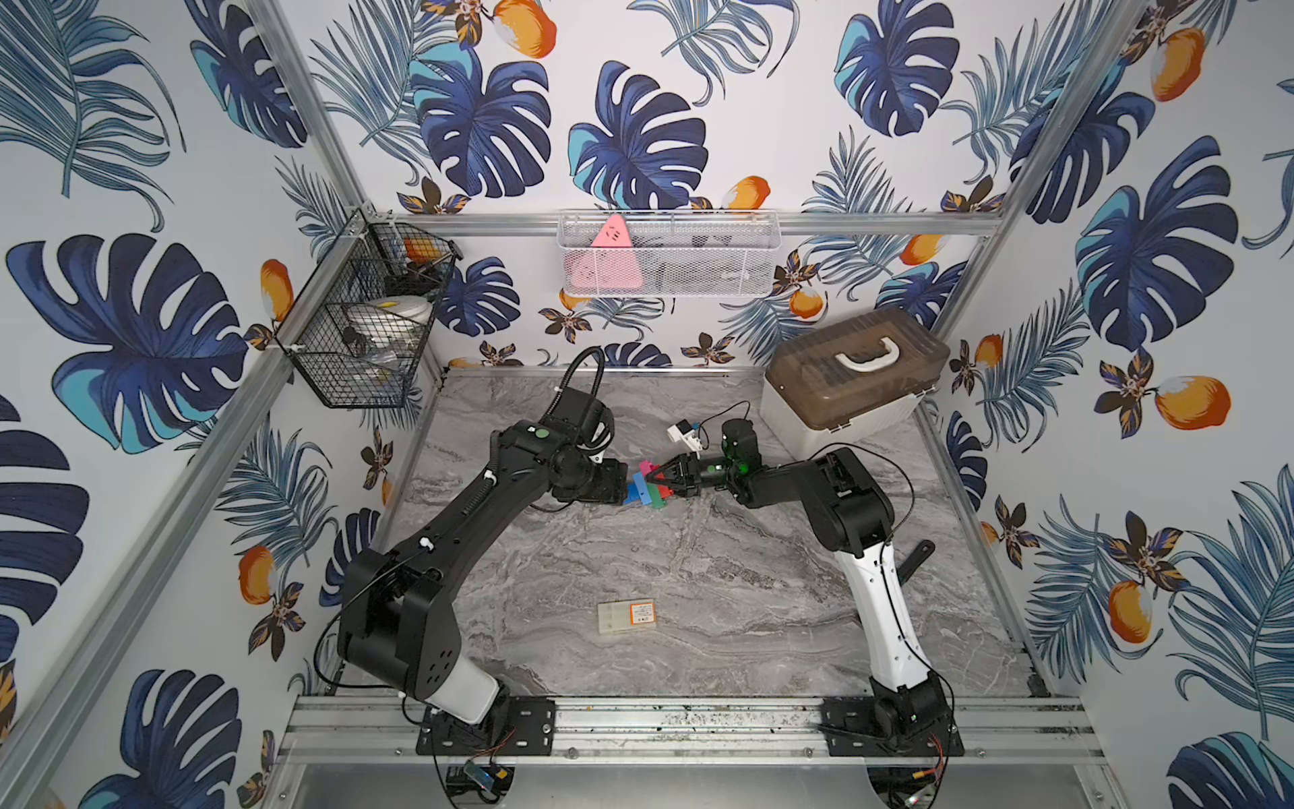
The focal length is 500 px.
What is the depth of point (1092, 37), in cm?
74.1
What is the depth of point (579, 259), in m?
0.936
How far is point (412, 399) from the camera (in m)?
1.178
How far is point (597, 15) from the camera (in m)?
0.718
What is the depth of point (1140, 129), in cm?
70.0
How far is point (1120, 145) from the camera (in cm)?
73.1
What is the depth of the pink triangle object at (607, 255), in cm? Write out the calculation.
Opposite edges: (607, 222), (607, 288)
Real size ≈ 11.5 cm
Size in pixels = 288 - 222 = 66 px
Depth = focal length × real size / size in pixels = 500 × 11.5 / 66 = 87.1 cm
